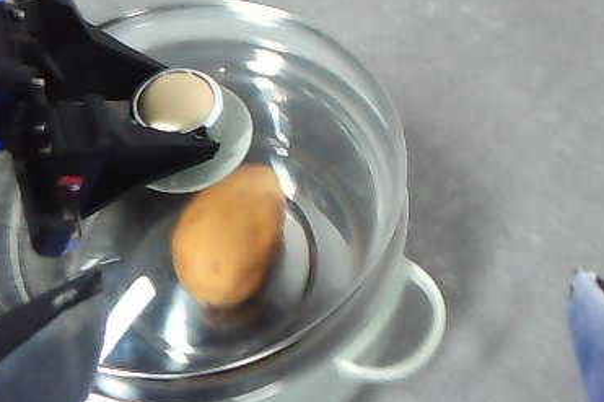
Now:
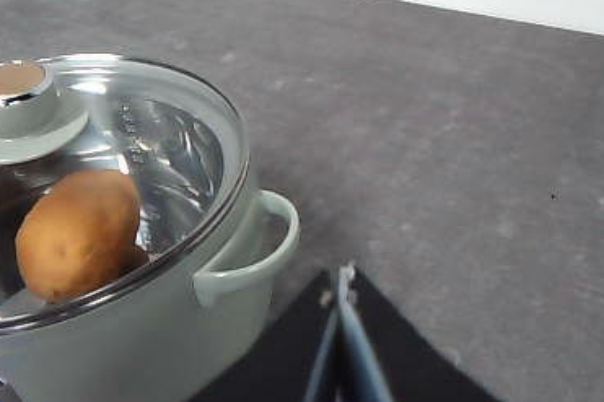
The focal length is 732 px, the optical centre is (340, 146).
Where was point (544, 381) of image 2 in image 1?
out of view
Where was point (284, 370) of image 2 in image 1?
on the gripper
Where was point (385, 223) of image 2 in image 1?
[516, 228]
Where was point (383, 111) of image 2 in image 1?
[539, 73]
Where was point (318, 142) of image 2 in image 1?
[463, 103]
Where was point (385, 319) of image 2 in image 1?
on the gripper
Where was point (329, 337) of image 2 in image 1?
on the gripper
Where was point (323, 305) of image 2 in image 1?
on the gripper
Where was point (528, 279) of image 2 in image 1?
out of view
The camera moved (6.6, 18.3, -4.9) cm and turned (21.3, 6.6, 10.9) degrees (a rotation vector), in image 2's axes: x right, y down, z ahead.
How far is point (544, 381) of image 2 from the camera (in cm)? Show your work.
Same point in image 1: out of view, so can't triangulate
Depth: about 44.7 cm
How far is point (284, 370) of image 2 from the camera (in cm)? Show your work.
Same point in image 1: it moves with the camera, so can't triangulate
Depth: about 9.1 cm
